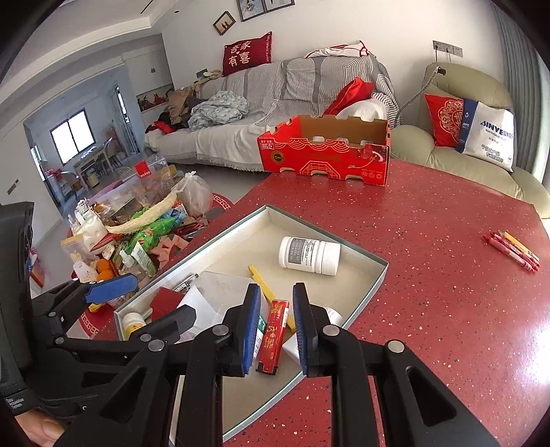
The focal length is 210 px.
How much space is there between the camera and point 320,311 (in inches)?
3.70

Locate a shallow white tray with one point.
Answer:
(378,272)

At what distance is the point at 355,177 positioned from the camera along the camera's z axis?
0.412 metres

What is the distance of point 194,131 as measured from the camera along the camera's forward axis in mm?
1719

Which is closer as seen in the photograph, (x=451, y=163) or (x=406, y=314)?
(x=406, y=314)

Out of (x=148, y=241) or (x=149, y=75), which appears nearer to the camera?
(x=148, y=241)

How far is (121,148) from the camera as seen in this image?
141.52 inches

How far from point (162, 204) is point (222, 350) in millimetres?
687

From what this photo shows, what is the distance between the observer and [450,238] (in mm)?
257

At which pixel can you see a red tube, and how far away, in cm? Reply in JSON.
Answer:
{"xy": [273, 335], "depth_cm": 18.6}

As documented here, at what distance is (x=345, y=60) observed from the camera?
1.119m

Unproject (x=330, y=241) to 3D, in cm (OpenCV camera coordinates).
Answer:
(6.8, 0.7, 26.8)

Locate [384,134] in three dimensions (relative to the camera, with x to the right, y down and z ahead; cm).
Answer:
(29.9, -28.1, 49.0)

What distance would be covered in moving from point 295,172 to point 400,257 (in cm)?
32.1

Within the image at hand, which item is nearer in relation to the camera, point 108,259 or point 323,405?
point 323,405

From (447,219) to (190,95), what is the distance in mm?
2790

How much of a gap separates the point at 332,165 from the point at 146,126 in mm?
4651

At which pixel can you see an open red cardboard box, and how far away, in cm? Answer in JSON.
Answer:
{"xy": [327, 155], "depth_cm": 40.3}

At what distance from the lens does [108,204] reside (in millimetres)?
660

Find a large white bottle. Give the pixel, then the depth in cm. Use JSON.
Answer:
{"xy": [309, 256], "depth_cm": 23.4}

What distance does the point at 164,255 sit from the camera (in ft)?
1.651
